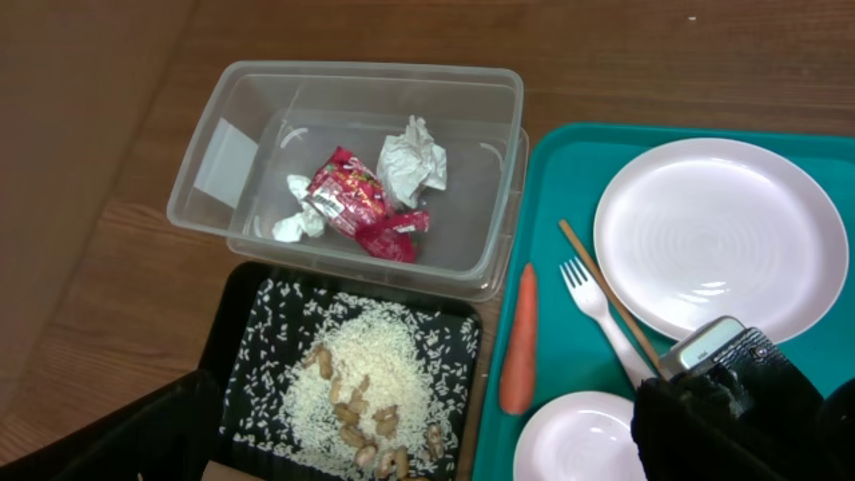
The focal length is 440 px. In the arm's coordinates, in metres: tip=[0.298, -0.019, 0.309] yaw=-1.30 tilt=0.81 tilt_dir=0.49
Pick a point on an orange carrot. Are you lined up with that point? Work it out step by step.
Orange carrot: at (517, 380)
Going straight down, the gripper lands at: (504, 393)
Offset right in the image: about 0.011 m
Offset up in the image: about 0.010 m
Image right, in the arm's axes = (cos(yaw), sin(yaw)) = (cos(-1.30), sin(-1.30)) = (0.267, -0.964)
Image up, in the arm's axes = (-sin(yaw), cos(yaw)) = (0.964, 0.267)
Move = offset right * image right + offset up * image up = 0.011 * (0.267, -0.964) + 0.010 * (0.964, 0.267) = (0.013, -0.008) m
Target = tip + move = (0.298, -0.019) + (0.013, -0.008) = (0.311, -0.027) m
Length of the move = sqrt(0.013^2 + (-0.008)^2) = 0.015 m
Lined up (within 0.02 m)? 0.015 < 0.02, so yes
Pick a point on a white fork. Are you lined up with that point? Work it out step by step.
White fork: at (585, 293)
Going straight down, the gripper lands at: (504, 393)
Offset right in the image: about 0.074 m
Offset up in the image: about 0.084 m
Image right, in the arm's axes = (cos(yaw), sin(yaw)) = (cos(-1.30), sin(-1.30)) = (0.267, -0.964)
Image up, in the arm's axes = (-sin(yaw), cos(yaw)) = (0.964, 0.267)
Move = offset right * image right + offset up * image up = 0.074 * (0.267, -0.964) + 0.084 * (0.964, 0.267) = (0.101, -0.049) m
Target = tip + move = (0.298, -0.019) + (0.101, -0.049) = (0.399, -0.068) m
Length of the move = sqrt(0.101^2 + (-0.049)^2) = 0.112 m
Lined up (within 0.02 m)? 0.112 >= 0.02, so no
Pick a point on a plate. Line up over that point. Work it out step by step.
Plate: at (719, 233)
Going straight down, the gripper lands at: (504, 393)
Offset right in the image: about 0.191 m
Offset up in the image: about 0.132 m
Image right, in the arm's axes = (cos(yaw), sin(yaw)) = (cos(-1.30), sin(-1.30)) = (0.267, -0.964)
Image up, in the arm's axes = (-sin(yaw), cos(yaw)) = (0.964, 0.267)
Move = offset right * image right + offset up * image up = 0.191 * (0.267, -0.964) + 0.132 * (0.964, 0.267) = (0.178, -0.149) m
Target = tip + move = (0.298, -0.019) + (0.178, -0.149) = (0.476, -0.168) m
Length of the move = sqrt(0.178^2 + (-0.149)^2) = 0.232 m
Lined up before the move (within 0.02 m)? 0.232 >= 0.02, so no
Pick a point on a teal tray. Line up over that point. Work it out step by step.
Teal tray: at (583, 152)
Going straight down, the gripper lands at: (504, 393)
Offset right in the image: about 0.088 m
Offset up in the image: about 0.226 m
Image right, in the arm's axes = (cos(yaw), sin(yaw)) = (cos(-1.30), sin(-1.30)) = (0.267, -0.964)
Image up, in the arm's axes = (-sin(yaw), cos(yaw)) = (0.964, 0.267)
Move = offset right * image right + offset up * image up = 0.088 * (0.267, -0.964) + 0.226 * (0.964, 0.267) = (0.241, -0.024) m
Target = tip + move = (0.298, -0.019) + (0.241, -0.024) = (0.539, -0.043) m
Length of the move = sqrt(0.241^2 + (-0.024)^2) = 0.242 m
Lined up before the move (within 0.02 m)? 0.242 >= 0.02, so no
